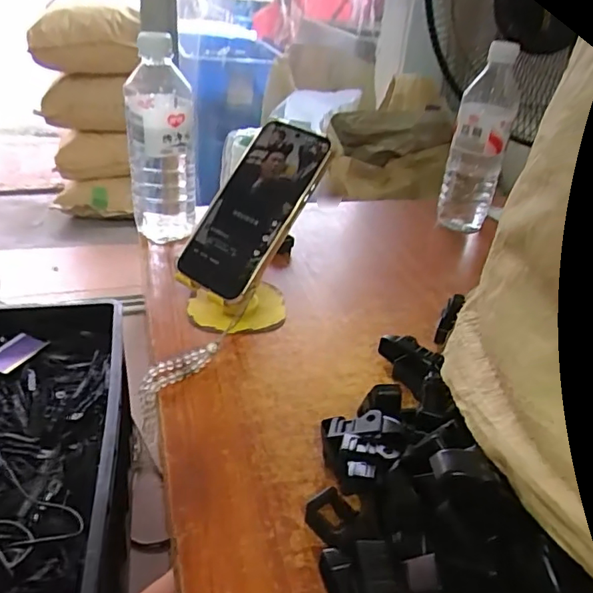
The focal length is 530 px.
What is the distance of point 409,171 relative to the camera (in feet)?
3.611

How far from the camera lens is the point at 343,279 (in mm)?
585

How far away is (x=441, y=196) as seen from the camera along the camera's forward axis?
2.414ft

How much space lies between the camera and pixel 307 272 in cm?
58.6

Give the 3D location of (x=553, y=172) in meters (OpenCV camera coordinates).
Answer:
(0.139, -0.067, 0.287)

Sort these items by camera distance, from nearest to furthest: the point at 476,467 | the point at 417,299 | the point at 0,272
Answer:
the point at 476,467
the point at 417,299
the point at 0,272

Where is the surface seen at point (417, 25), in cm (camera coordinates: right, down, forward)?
(31.9, -71.5, 139.7)

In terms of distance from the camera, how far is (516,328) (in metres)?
0.302

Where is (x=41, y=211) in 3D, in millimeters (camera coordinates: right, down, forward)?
(-951, -315, 1972)

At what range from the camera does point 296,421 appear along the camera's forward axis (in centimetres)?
39.2

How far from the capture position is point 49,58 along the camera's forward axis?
1730 millimetres

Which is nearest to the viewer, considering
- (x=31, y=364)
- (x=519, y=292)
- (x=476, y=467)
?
(x=476, y=467)

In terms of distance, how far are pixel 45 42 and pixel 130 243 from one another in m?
0.690

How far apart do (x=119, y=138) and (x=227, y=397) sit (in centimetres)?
173.2

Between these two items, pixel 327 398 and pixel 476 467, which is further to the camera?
pixel 327 398

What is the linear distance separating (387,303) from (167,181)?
26.4 cm

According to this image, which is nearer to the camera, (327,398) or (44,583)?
(327,398)

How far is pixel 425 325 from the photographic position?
1.692 feet

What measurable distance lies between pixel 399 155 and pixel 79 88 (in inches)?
49.62

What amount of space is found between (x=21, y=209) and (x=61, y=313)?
127.2 cm

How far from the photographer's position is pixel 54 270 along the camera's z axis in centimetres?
168.7

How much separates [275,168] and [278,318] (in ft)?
0.453
